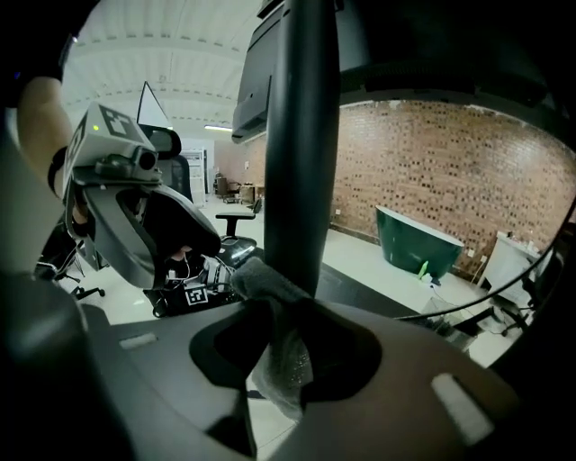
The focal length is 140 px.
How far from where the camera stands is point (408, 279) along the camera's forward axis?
4.085ft

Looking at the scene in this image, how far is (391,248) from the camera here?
1.534 metres

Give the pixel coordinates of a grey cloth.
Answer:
(275, 347)

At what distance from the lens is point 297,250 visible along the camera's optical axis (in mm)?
99

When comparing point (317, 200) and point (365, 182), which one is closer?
point (317, 200)

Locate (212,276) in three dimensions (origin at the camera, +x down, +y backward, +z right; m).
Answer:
(0.135, -0.355, -0.222)

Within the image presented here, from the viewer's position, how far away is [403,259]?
4.570 ft

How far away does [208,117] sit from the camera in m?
2.938

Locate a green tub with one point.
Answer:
[419, 239]

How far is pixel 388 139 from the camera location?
163.4cm

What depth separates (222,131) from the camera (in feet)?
10.866

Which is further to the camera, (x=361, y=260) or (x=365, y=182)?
(x=365, y=182)

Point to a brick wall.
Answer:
(450, 152)

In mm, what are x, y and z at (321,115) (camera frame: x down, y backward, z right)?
(-79, -75, 22)

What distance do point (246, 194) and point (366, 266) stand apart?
4051 millimetres

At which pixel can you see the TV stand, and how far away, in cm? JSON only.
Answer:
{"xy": [301, 135], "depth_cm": 7.6}

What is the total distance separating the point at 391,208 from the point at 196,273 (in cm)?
251.5

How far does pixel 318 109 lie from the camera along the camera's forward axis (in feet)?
0.234

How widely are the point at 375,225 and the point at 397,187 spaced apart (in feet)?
2.384

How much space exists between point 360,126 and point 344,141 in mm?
410

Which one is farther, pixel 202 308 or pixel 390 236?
pixel 390 236
